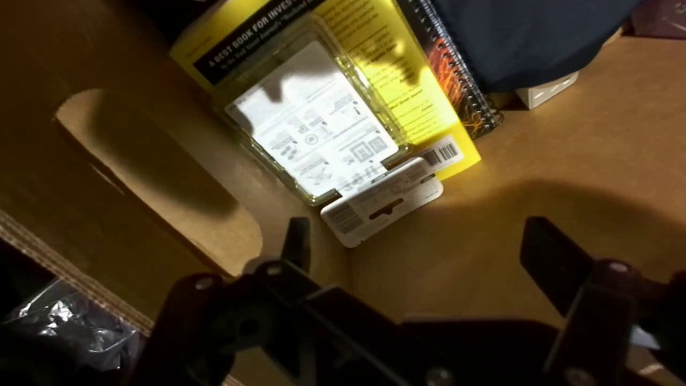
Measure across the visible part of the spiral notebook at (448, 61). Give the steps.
True span: about 2.4 cm
Opposite edges: (433, 72), (460, 55)
Span in pixels = sqrt((460 - 433)^2 + (72 - 55)^2) = 32 px
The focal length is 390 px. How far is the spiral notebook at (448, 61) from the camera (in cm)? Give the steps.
Distance = focal length * true span / span in pixels = 390 * 2.4 / 32 = 29.2 cm
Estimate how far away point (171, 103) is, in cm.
23.0
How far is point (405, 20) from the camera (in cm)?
26.6
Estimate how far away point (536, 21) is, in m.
0.291
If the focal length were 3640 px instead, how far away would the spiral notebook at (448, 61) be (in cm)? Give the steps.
Distance = focal length * true span / span in pixels = 3640 * 2.4 / 32 = 273.0 cm
